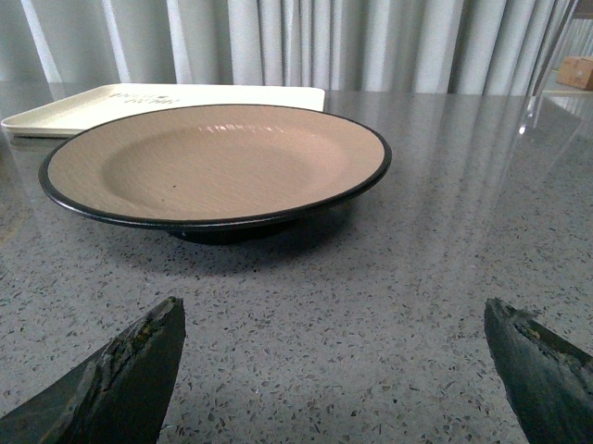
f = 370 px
Behind the point at (51, 400), at a greater camera distance, sits the point at (31, 272), by 14.7 cm.
When the point at (523, 226) and the point at (397, 405) are compared by distance to the camera, the closer is the point at (397, 405).
In terms of distance to the camera, between the point at (350, 261) and the point at (364, 360) the larger belongs to the point at (350, 261).
Measured from the camera, the point at (271, 110) is 34.0 cm away.
The segment joining the point at (51, 400) and the point at (31, 272) has a length of 18.4 cm.
